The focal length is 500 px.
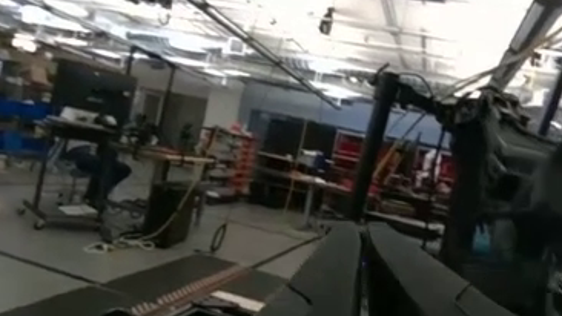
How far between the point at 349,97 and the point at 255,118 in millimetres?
995

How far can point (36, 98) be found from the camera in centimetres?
486.8

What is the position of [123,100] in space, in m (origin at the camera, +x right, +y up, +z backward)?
(-1.200, 0.444, -3.920)

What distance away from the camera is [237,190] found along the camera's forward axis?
5.199 m

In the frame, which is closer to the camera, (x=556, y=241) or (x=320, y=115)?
(x=556, y=241)

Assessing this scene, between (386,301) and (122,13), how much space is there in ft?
18.484

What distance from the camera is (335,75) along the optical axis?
5068mm

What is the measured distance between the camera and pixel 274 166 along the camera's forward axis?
16.729ft

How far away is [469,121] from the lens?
2.187ft

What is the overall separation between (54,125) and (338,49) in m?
2.697

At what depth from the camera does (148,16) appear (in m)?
5.227

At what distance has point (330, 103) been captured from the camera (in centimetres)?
514.0

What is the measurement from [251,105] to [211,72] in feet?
1.836

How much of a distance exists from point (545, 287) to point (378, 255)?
14.46 inches

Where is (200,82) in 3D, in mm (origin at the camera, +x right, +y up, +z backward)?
(-815, 782, -5190)

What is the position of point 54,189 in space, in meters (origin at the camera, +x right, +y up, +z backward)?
(-1.944, -0.272, -4.436)

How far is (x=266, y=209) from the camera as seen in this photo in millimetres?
5171

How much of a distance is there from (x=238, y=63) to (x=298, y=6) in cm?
87.9

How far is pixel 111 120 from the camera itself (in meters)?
3.885
